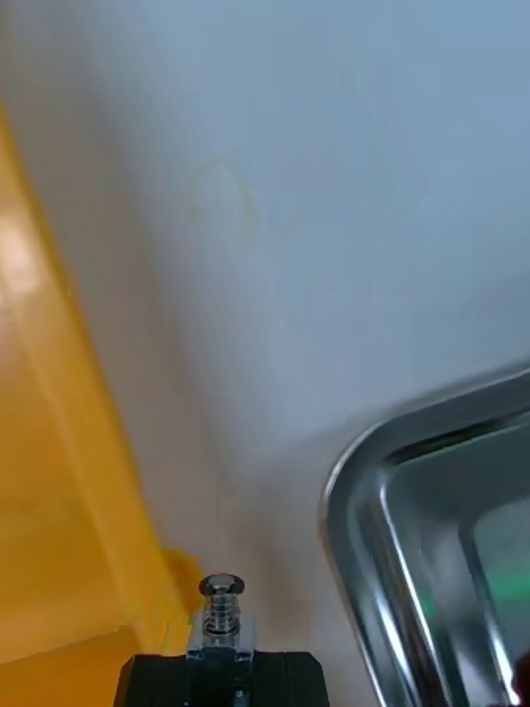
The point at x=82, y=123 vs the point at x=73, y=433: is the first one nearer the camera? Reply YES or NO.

NO.

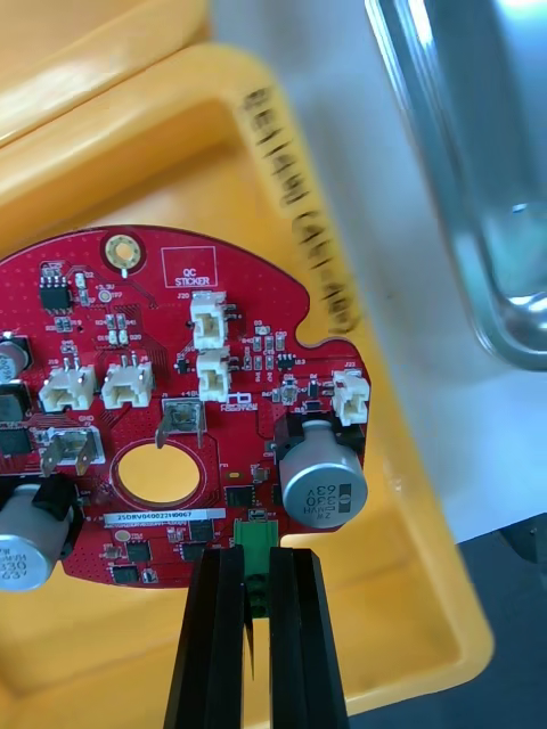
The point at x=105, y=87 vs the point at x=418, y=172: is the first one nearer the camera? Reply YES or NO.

YES.

